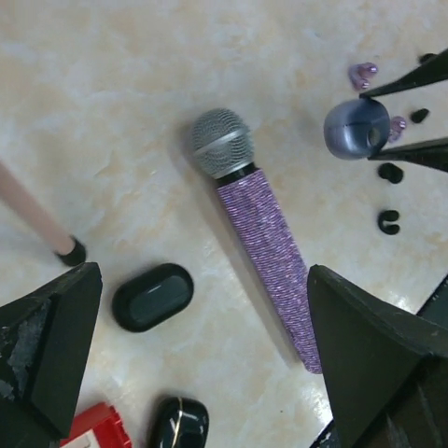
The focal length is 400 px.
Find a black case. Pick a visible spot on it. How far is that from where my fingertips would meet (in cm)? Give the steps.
Where the fingertips would meet: at (200, 276), depth ~ 14.9 cm
Black case: at (152, 296), depth ~ 29.8 cm
Forward = object depth - fingertip depth = 29.8 - 14.9 = 14.9 cm
Right of the fingertips ~ -3.5 cm
Down from the fingertips ~ 3.4 cm
Distance = sqrt(forward**2 + right**2 + down**2) = sqrt(14.9**2 + (-3.5)**2 + 3.4**2) = 15.7 cm
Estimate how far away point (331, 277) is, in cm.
12.5
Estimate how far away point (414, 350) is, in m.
0.075
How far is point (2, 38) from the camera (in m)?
0.297
